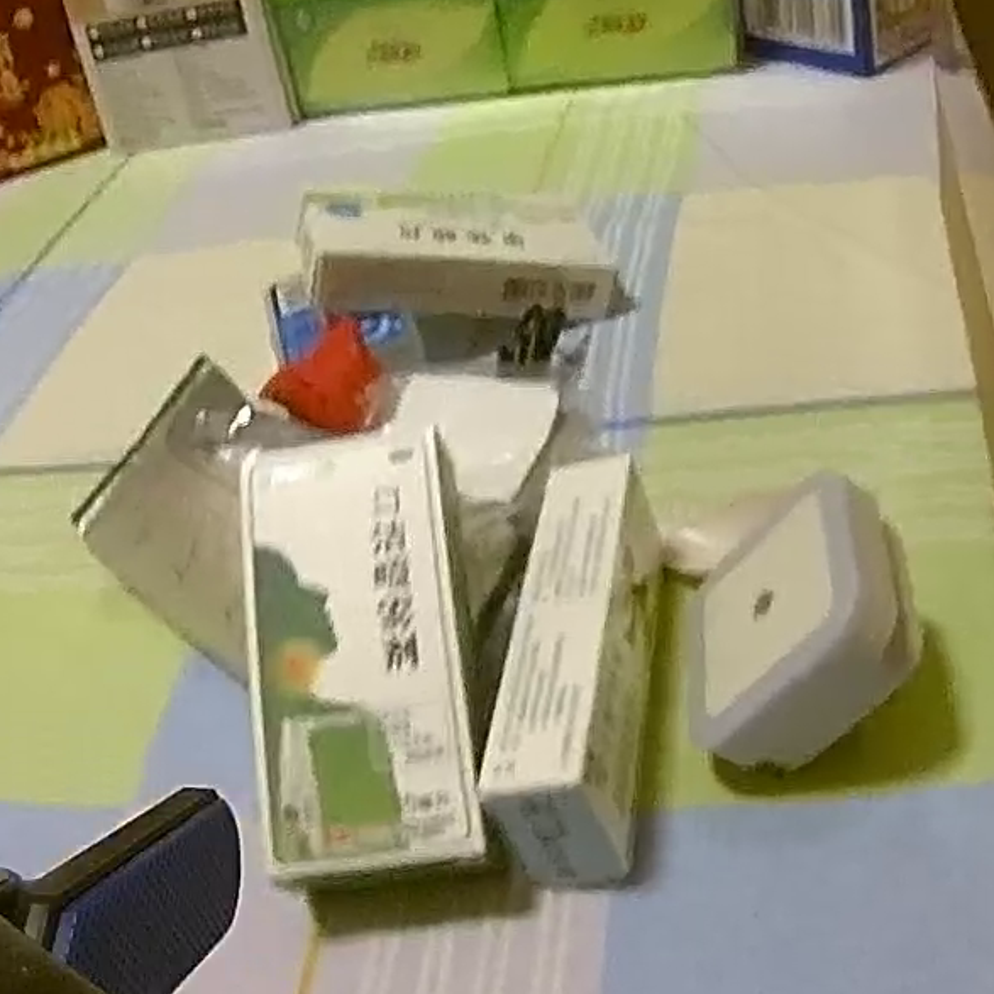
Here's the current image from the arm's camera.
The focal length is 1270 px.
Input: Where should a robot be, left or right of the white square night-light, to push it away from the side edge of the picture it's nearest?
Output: right
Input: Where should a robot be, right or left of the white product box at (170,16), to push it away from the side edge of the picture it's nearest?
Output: left
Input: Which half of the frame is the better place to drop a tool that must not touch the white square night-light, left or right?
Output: left
